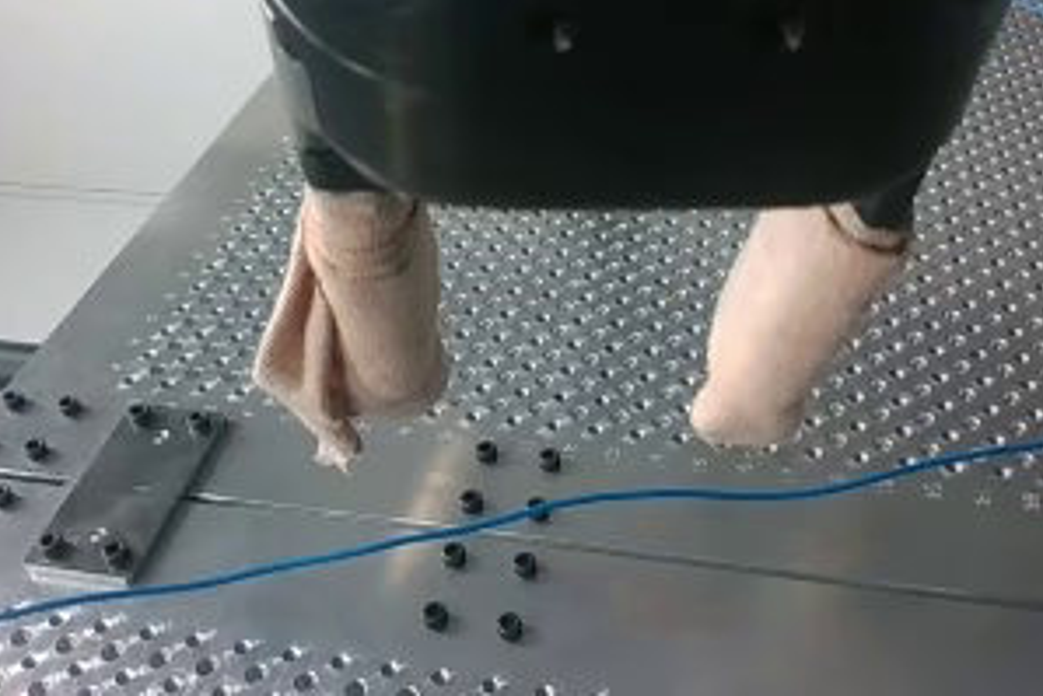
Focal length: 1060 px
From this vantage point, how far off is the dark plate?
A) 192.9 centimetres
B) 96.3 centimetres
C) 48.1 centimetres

C)

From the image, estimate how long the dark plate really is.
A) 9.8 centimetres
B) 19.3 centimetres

A)

